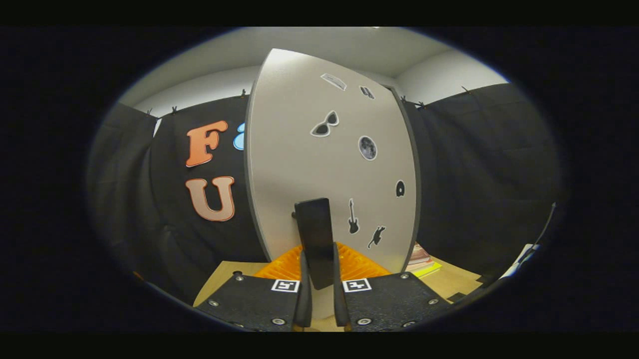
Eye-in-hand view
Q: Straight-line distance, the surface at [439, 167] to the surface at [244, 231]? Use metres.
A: 1.240m
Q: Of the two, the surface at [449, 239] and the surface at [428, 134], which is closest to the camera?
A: the surface at [449, 239]
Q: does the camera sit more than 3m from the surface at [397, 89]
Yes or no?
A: no
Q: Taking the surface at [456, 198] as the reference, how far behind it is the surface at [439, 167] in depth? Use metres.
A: 0.114m
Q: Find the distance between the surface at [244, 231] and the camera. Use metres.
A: 0.636m
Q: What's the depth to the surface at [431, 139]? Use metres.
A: 0.895m
